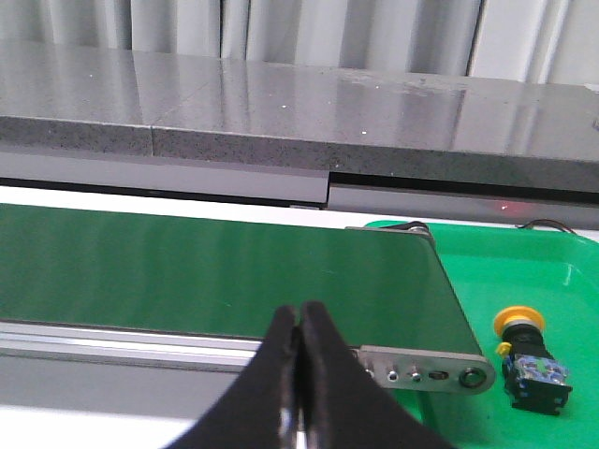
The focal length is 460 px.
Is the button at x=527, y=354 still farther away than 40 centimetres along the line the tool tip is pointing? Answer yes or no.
No.
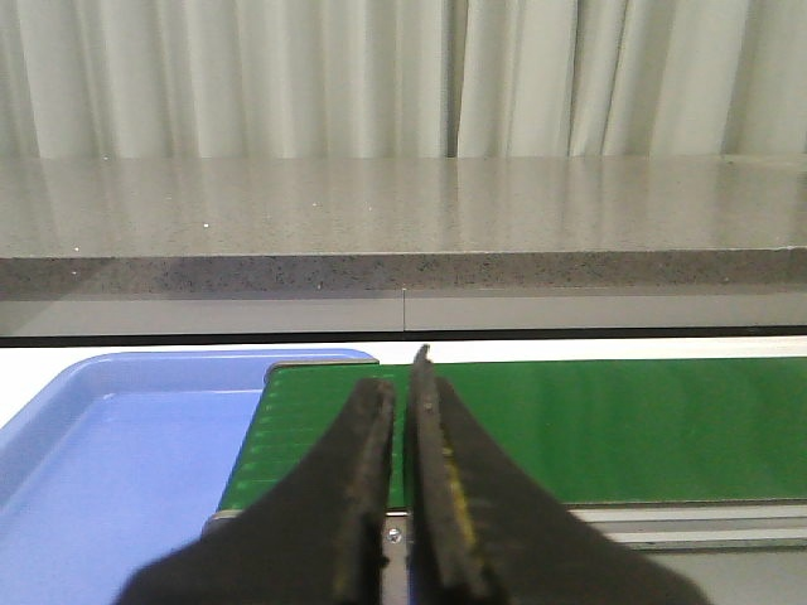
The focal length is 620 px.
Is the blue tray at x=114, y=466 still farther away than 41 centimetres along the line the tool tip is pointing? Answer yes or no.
No.
